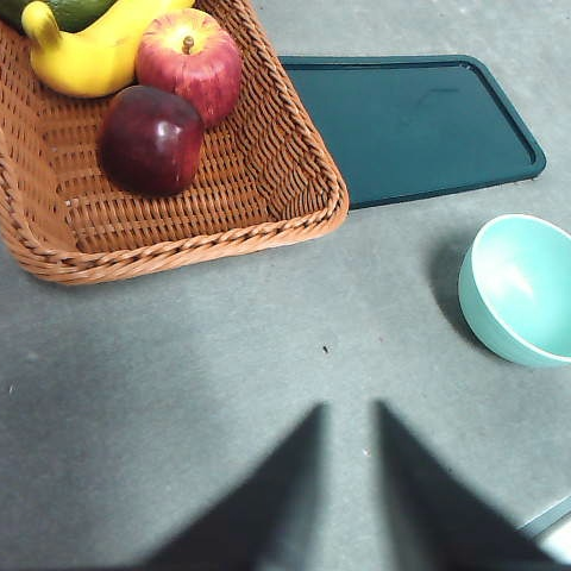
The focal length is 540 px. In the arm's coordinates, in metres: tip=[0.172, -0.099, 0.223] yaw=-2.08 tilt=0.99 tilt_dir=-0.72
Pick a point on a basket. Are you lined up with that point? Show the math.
Basket: at (295, 202)
Going straight down, the gripper lands at: (235, 556)
Offset right in the picture ≈ 0.010 m
Offset up in the picture ≈ 0.214 m
Picture right, in the arm's axes = (cos(yaw), sin(yaw)) = (cos(-2.08), sin(-2.08)) = (-0.487, -0.873)
Picture up, in the arm's axes = (-sin(yaw), cos(yaw)) = (0.873, -0.487)
Move = offset right × picture right + offset up × picture up = 0.010 × (-0.487, -0.873) + 0.214 × (0.873, -0.487) = (0.182, -0.113) m
Target = tip + move = (0.172, -0.099) + (0.182, -0.113) = (0.354, -0.212) m
Distance to move = √(0.182² + (-0.113)²) = 0.214 m
Lined up (within 0.02 m)? 0.214 ≥ 0.02, so no
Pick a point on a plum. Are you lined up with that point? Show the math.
Plum: at (152, 138)
Going straight down, the gripper lands at: (235, 556)
Offset right in the picture ≈ -0.082 m
Offset up in the picture ≈ 0.207 m
Picture right, in the arm's axes = (cos(yaw), sin(yaw)) = (cos(-2.08), sin(-2.08)) = (-0.487, -0.873)
Picture up, in the arm's axes = (-sin(yaw), cos(yaw)) = (0.873, -0.487)
Move = offset right × picture right + offset up × picture up = -0.082 × (-0.487, -0.873) + 0.207 × (0.873, -0.487) = (0.221, -0.029) m
Target = tip + move = (0.172, -0.099) + (0.221, -0.029) = (0.393, -0.128) m
Distance to move = √(0.221² + (-0.029)²) = 0.223 m
Lined up (within 0.02 m)? 0.223 ≥ 0.02, so no
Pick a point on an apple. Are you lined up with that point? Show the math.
Apple: at (190, 62)
Going straight down, the gripper lands at: (235, 556)
Offset right in the picture ≈ -0.071 m
Offset up in the picture ≈ 0.267 m
Picture right, in the arm's axes = (cos(yaw), sin(yaw)) = (cos(-2.08), sin(-2.08)) = (-0.487, -0.873)
Picture up, in the arm's axes = (-sin(yaw), cos(yaw)) = (0.873, -0.487)
Move = offset right × picture right + offset up × picture up = -0.071 × (-0.487, -0.873) + 0.267 × (0.873, -0.487) = (0.268, -0.068) m
Target = tip + move = (0.172, -0.099) + (0.268, -0.068) = (0.440, -0.167) m
Distance to move = √(0.268² + (-0.068)²) = 0.276 m
Lined up (within 0.02 m)? 0.276 ≥ 0.02, so no
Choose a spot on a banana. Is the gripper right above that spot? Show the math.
Banana: at (99, 46)
Going straight down, the gripper lands at: (235, 556)
Offset right in the picture ≈ -0.128 m
Offset up in the picture ≈ 0.274 m
Picture right, in the arm's axes = (cos(yaw), sin(yaw)) = (cos(-2.08), sin(-2.08)) = (-0.487, -0.873)
Picture up, in the arm's axes = (-sin(yaw), cos(yaw)) = (0.873, -0.487)
Move = offset right × picture right + offset up × picture up = -0.128 × (-0.487, -0.873) + 0.274 × (0.873, -0.487) = (0.302, -0.022) m
Target = tip + move = (0.172, -0.099) + (0.302, -0.022) = (0.474, -0.121) m
Distance to move = √(0.302² + (-0.022)²) = 0.303 m
Lined up (within 0.02 m)? 0.303 ≥ 0.02, so no
